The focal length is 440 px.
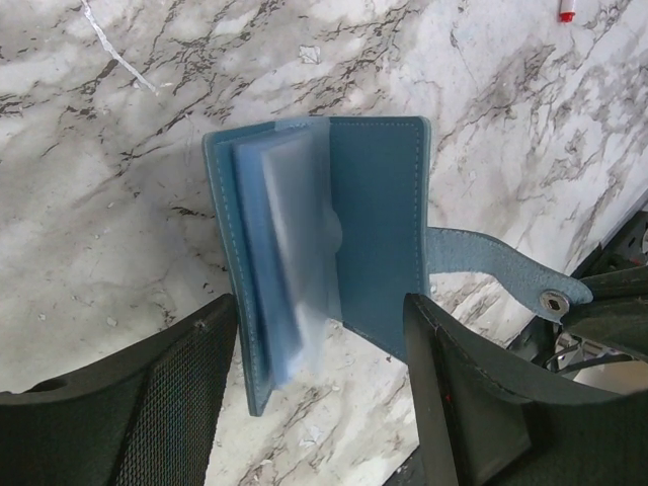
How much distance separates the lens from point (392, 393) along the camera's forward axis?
0.289m

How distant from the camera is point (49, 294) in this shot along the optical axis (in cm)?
16.3

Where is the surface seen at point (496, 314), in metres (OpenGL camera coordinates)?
(0.137, -0.057, -0.342)

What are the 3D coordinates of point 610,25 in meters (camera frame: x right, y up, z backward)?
(0.231, 0.175, -0.344)

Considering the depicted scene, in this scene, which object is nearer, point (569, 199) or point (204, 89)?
point (204, 89)

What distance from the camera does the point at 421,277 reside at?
166 millimetres

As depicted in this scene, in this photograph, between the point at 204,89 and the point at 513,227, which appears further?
the point at 513,227

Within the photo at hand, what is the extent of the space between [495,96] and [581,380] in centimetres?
33.9

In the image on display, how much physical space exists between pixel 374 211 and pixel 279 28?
3.52 inches

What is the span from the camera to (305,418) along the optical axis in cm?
24.9

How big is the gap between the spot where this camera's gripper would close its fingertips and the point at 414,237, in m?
0.044

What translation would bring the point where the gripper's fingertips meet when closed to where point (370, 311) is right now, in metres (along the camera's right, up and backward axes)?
(0.022, -0.010, -0.047)

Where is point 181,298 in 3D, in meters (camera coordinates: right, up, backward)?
(-0.061, -0.024, -0.192)

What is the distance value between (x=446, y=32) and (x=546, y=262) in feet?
0.726

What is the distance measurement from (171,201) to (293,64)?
0.081m

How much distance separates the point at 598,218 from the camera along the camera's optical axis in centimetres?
40.9

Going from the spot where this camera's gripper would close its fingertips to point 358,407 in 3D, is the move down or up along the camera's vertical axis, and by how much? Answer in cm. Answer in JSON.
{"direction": "down", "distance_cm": 8.3}

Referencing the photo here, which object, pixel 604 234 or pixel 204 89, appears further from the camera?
pixel 604 234

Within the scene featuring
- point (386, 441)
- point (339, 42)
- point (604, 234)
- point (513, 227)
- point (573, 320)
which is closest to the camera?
point (573, 320)

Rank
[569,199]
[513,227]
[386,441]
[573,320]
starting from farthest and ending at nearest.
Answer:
[569,199], [513,227], [386,441], [573,320]

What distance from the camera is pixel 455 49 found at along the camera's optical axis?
0.252 m

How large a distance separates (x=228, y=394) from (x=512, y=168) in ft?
0.796

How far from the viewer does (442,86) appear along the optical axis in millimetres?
253

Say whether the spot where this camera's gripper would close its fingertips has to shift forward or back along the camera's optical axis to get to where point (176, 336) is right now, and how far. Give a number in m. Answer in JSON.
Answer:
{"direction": "back", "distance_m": 0.046}

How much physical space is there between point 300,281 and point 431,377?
7.5 cm

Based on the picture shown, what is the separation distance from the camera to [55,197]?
157mm

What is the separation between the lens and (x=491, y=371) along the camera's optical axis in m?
0.080
